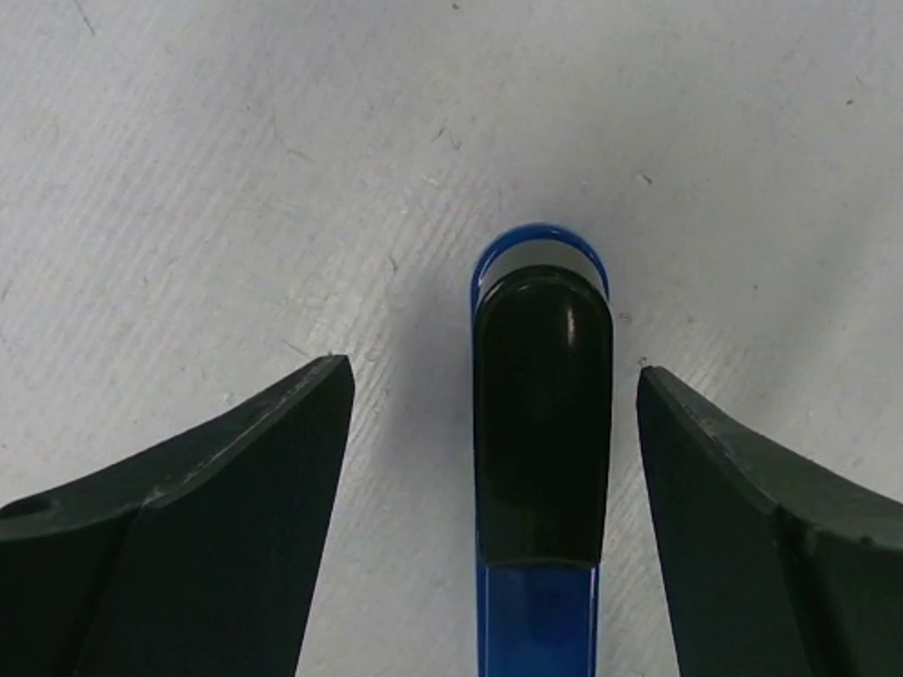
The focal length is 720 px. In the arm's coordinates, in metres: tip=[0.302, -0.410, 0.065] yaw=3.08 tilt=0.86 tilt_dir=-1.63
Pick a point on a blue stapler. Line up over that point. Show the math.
Blue stapler: at (541, 437)
Going straight down, the gripper lands at: (491, 379)
Offset right in the image ≈ 0.011 m
Offset up in the image ≈ -0.009 m
Image right, in the arm's axes = (cos(yaw), sin(yaw)) = (cos(3.08), sin(3.08)) = (-0.998, 0.062)
Image up, in the arm's axes = (-sin(yaw), cos(yaw)) = (-0.062, -0.998)
Move = offset right × image right + offset up × image up = 0.011 × (-0.998, 0.062) + (-0.009) × (-0.062, -0.998) = (-0.010, 0.010) m
Goal = tip + move = (0.302, -0.410) + (-0.010, 0.010) = (0.292, -0.400) m
Length of the move = √((-0.010)² + 0.010²) = 0.014 m
Lined up to begin with (within 0.02 m)? 0.014 < 0.02, so yes
